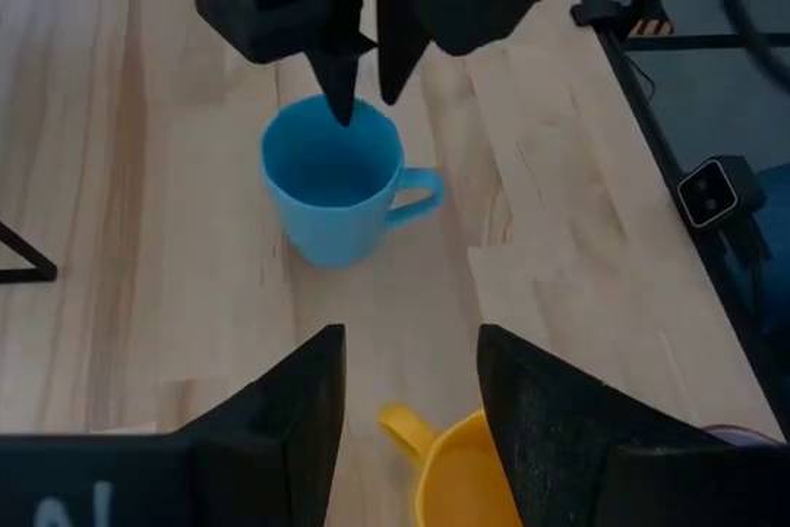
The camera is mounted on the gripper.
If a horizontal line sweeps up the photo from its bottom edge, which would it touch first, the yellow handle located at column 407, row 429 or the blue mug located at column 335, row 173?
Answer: The yellow handle.
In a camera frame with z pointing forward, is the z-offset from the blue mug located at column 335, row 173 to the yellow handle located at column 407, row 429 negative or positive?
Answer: Negative.
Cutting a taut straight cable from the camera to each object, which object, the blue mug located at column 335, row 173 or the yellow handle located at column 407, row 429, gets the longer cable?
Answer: The blue mug.
